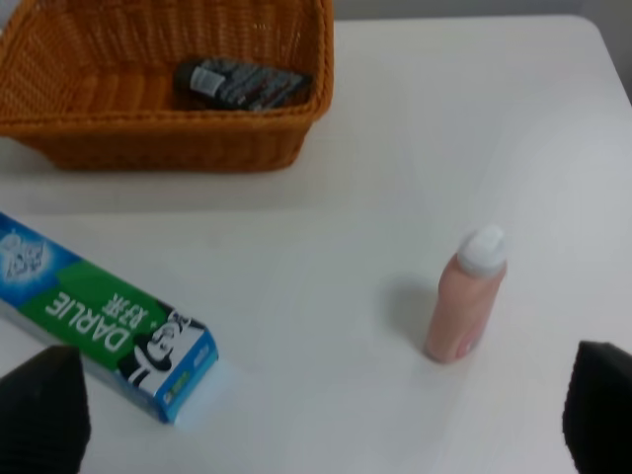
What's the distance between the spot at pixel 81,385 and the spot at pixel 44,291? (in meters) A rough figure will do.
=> 0.35m
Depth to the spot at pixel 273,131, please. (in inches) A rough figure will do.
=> 19in
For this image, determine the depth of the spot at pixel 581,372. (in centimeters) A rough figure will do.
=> 12cm
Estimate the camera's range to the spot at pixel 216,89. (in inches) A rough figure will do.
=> 20in
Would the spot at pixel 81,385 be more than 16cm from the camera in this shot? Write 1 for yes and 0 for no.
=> 0
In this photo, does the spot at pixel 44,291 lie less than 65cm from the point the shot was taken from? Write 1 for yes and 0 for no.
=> 1
